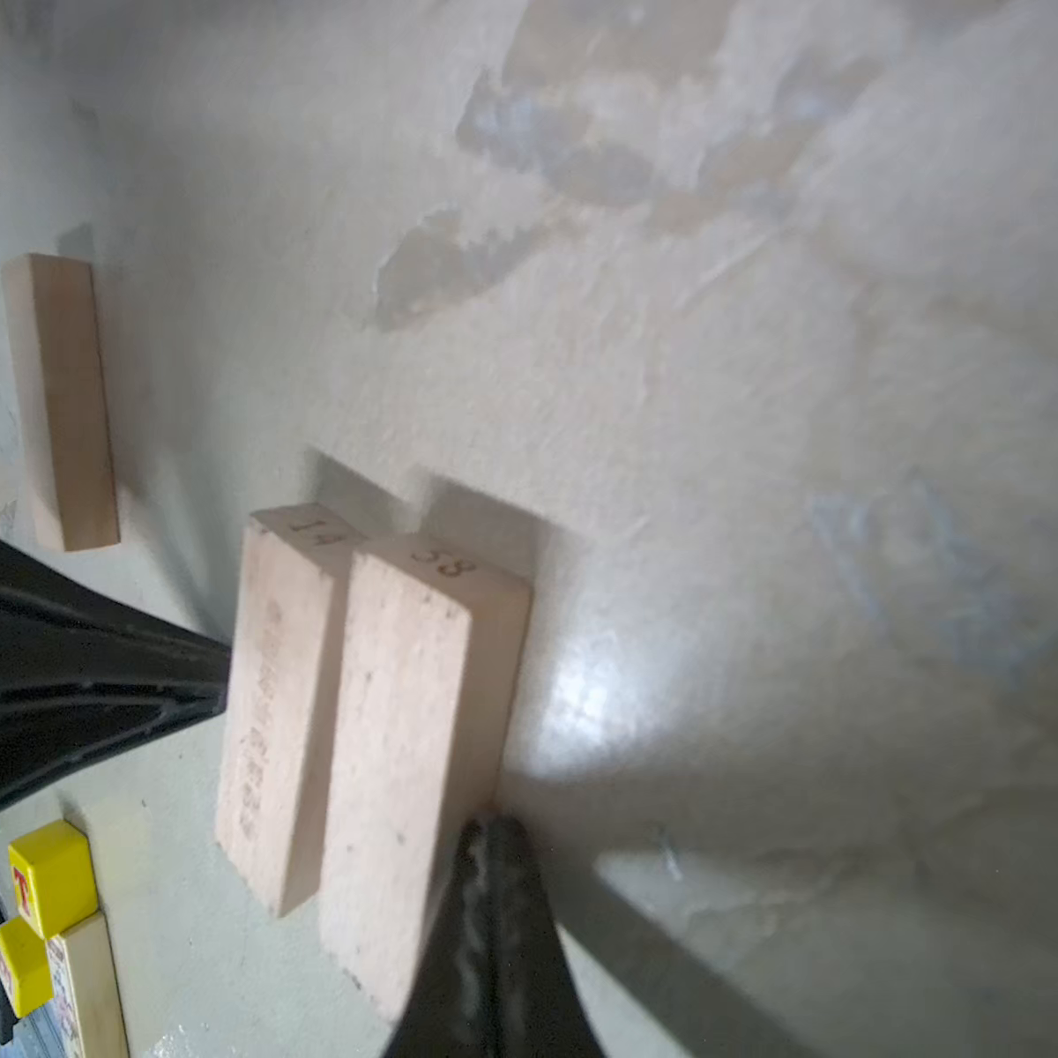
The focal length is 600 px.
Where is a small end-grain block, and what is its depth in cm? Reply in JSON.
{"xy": [434, 633], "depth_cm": 8.4}
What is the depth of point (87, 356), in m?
0.167
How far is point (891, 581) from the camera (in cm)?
6.1
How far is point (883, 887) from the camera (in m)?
0.065
